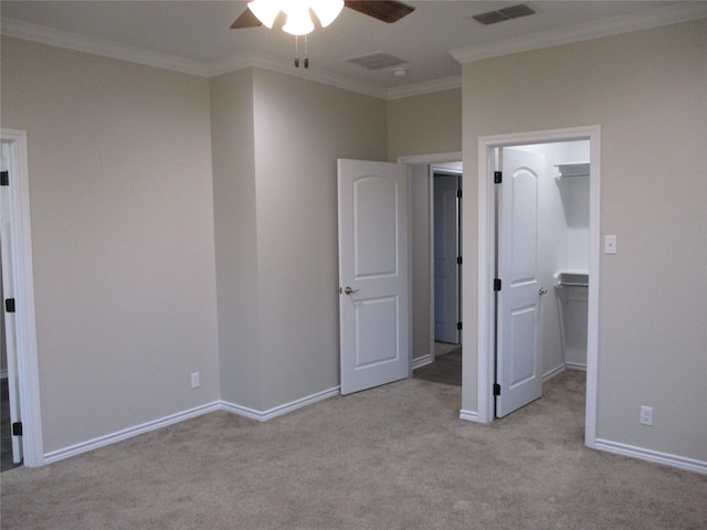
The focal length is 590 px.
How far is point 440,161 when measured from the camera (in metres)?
4.99

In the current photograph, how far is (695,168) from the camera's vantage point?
3.21m

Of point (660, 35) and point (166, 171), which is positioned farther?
point (166, 171)

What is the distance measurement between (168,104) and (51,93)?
80cm

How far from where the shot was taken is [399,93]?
16.8ft

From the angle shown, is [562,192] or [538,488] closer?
[538,488]

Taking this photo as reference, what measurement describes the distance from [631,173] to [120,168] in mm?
3137

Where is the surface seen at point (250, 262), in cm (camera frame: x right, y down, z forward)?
(-73, -2, 420)

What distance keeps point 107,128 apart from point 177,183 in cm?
60

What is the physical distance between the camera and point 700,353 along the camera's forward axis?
128 inches

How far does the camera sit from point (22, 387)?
348 cm

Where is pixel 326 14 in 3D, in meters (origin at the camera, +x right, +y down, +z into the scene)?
(-0.10, -0.94, 2.23)

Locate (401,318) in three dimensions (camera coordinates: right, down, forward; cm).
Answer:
(42, 47, 519)

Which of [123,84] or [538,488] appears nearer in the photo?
[538,488]

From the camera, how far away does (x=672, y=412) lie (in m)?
3.38

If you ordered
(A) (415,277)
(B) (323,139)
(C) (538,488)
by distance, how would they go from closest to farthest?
(C) (538,488) < (B) (323,139) < (A) (415,277)

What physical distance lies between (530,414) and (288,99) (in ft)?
9.43

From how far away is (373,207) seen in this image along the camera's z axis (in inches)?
192

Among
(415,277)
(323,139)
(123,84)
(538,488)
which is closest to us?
(538,488)

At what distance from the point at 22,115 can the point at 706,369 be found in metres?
4.07

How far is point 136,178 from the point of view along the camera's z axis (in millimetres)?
3930

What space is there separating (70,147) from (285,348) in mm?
1982

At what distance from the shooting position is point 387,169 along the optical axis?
497cm
